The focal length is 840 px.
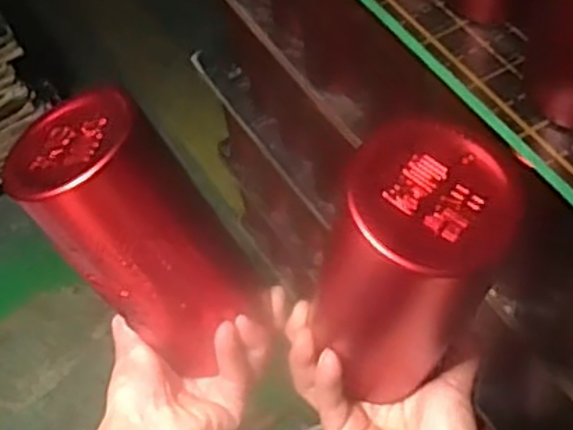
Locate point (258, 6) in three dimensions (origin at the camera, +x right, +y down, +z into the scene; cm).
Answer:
(-3.3, -24.5, 98.6)

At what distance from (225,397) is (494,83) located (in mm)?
276

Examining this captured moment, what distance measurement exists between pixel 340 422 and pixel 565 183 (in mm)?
199

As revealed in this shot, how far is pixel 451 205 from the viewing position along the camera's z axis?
37.9cm

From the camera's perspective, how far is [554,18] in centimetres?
52.5

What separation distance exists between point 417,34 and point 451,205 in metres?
0.256

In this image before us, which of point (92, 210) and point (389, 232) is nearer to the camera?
point (389, 232)

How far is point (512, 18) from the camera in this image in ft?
1.888

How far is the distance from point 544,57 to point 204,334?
0.279 m

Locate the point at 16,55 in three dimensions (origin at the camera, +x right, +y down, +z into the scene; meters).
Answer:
(-0.507, -0.299, 1.569)

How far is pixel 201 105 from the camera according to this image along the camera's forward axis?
188.4cm

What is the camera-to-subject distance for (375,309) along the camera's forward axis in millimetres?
430

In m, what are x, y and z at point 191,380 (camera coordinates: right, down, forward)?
(-0.061, 0.106, 0.544)

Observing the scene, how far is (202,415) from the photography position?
1.643 ft

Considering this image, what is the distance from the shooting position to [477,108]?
22.37 inches

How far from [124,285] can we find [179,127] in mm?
1419

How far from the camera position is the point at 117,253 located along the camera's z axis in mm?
458

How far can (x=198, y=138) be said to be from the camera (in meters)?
1.830

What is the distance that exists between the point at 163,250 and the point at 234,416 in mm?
118
